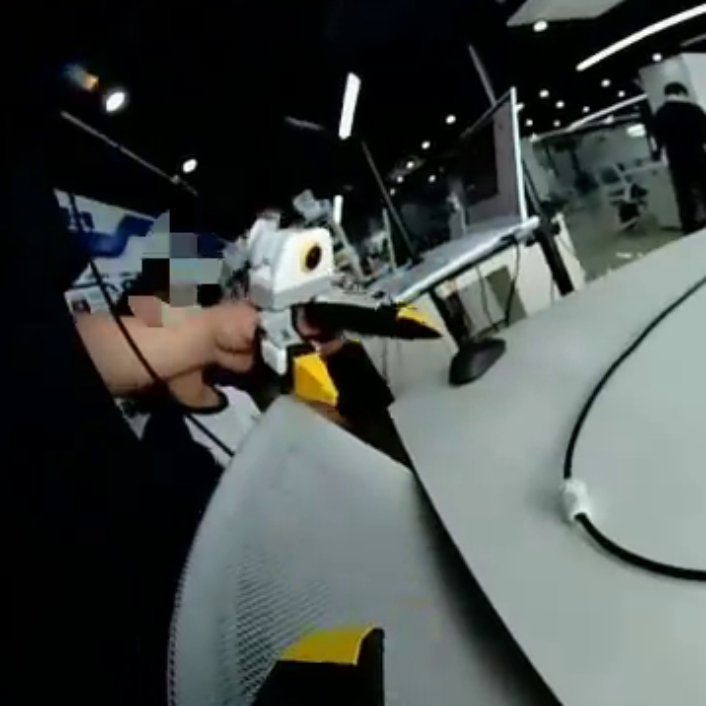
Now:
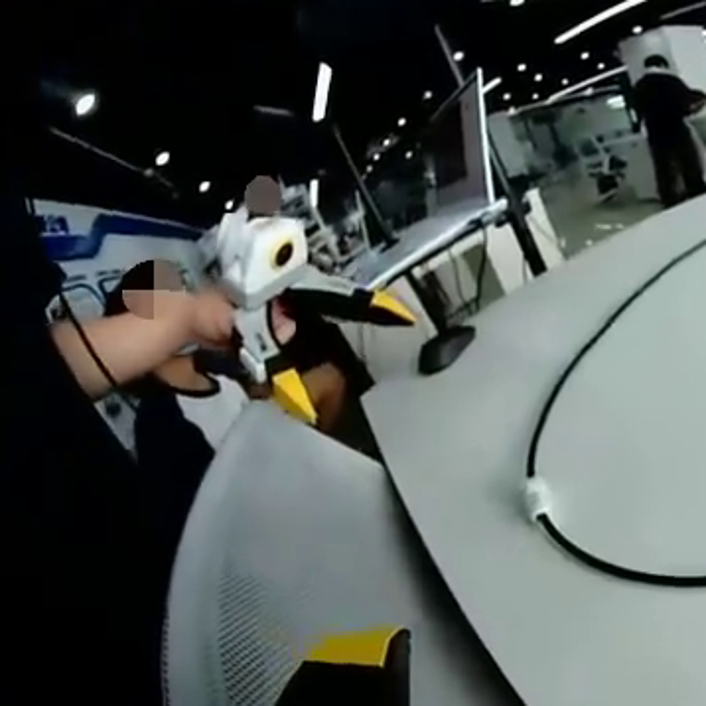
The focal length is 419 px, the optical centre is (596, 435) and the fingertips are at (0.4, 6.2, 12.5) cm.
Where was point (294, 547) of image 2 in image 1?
[318, 543]
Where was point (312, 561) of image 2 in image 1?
[333, 562]
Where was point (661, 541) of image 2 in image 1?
[695, 539]
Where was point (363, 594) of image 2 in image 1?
[386, 596]
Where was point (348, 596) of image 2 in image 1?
[373, 595]
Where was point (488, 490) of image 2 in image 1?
[522, 493]
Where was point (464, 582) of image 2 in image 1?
[497, 585]
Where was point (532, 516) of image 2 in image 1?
[570, 516]
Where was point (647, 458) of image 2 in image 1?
[682, 461]
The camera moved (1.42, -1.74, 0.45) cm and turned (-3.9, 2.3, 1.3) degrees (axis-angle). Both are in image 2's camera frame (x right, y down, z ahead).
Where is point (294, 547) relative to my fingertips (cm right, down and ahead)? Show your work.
Match in image 1: (318, 543)
Lens distortion: too large to triangulate
Estimated depth ~ 23.8 cm
Right of the camera ~ -21.8 cm
Down from the camera ~ 8.1 cm
Offset = (right, down, depth) - fingertips = (-21.8, 8.1, 23.8) - (0.4, 6.2, 12.5) = (-22.2, 1.9, 11.3) cm
If I closed now, would that point be between the fingertips? no
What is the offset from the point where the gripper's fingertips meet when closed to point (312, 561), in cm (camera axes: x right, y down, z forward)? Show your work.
Match in image 1: (333, 562)
Lens distortion: too large to triangulate
Estimated depth ~ 24.2 cm
Right of the camera ~ -20.5 cm
Down from the camera ~ 9.1 cm
Offset = (right, down, depth) - fingertips = (-20.5, 9.1, 24.2) - (0.4, 6.2, 12.5) = (-20.9, 2.9, 11.7) cm
If I closed now, would that point be between the fingertips? no
